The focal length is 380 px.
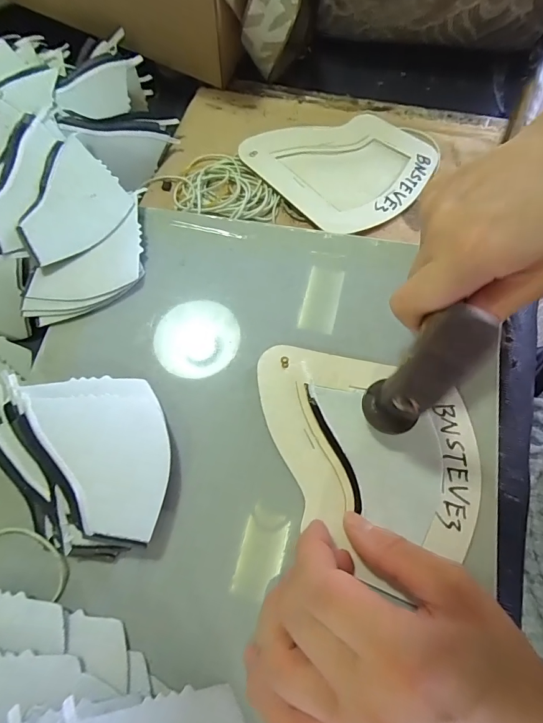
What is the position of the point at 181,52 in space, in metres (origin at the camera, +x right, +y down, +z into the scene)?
(-0.079, -0.270, 0.331)

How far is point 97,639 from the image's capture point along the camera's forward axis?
0.620ft

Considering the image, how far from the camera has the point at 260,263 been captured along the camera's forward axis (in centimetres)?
26.3

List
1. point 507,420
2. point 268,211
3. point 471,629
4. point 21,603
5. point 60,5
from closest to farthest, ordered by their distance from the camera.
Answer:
point 471,629 → point 21,603 → point 507,420 → point 268,211 → point 60,5

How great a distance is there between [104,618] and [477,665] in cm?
17.3

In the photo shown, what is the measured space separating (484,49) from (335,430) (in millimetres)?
415

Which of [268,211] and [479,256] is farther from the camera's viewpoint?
[268,211]

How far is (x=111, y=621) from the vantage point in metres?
0.196

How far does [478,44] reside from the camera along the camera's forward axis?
0.364 meters

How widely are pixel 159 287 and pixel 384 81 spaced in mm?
308

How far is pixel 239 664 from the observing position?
0.615ft

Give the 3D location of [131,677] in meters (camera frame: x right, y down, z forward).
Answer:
(-0.067, 0.152, 0.182)

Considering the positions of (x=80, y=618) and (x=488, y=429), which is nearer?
(x=80, y=618)

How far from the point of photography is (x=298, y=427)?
0.731 feet

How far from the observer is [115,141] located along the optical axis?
0.299 m

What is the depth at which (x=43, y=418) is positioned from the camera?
20.6 cm

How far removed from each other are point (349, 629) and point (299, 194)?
0.278 metres

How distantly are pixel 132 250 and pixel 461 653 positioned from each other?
27.3 centimetres

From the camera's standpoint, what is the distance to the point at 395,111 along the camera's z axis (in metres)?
0.330

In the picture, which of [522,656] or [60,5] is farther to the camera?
[60,5]

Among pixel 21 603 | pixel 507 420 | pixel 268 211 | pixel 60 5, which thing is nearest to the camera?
pixel 21 603

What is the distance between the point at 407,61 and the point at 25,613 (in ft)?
1.793

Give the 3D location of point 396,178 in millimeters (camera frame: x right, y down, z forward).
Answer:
(101, -147, 304)
